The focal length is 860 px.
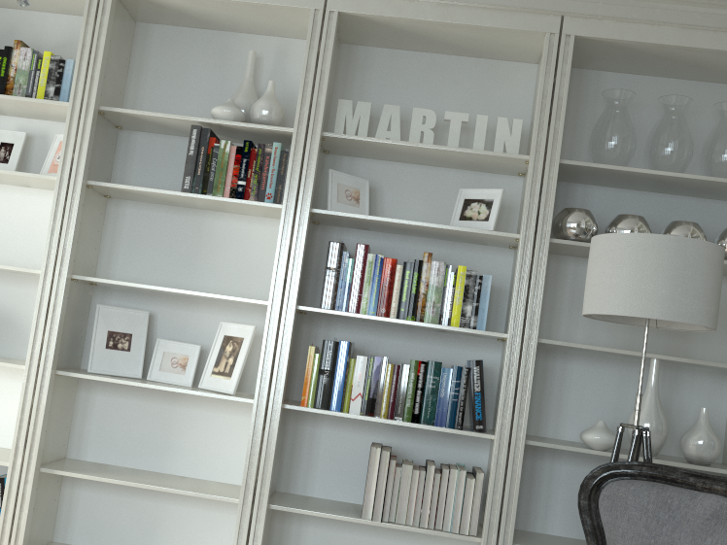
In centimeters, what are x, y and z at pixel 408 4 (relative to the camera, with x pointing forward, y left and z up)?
(359, -19, 111)

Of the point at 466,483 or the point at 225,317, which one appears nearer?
the point at 466,483

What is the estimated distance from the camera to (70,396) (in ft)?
12.5

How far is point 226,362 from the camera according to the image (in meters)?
3.66

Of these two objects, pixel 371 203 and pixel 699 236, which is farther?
pixel 371 203

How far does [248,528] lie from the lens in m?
3.42

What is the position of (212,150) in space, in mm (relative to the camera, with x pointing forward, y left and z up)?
(3637, 641, 519)

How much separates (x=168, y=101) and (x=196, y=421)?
148 centimetres

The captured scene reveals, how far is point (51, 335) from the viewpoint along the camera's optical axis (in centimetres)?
354

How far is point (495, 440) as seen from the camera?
3402 mm

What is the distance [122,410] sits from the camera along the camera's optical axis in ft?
12.7

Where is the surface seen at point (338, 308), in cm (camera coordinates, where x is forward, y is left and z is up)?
(357, 10, -15)

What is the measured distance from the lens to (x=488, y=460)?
12.3 ft

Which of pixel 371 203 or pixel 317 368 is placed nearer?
pixel 317 368

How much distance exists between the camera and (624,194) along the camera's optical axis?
12.6 ft

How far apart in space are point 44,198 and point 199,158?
89 centimetres

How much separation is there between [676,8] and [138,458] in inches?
117

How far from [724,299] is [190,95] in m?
2.55

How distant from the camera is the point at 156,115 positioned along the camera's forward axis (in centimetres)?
365

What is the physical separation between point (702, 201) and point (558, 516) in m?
1.51

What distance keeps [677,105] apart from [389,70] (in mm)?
1253
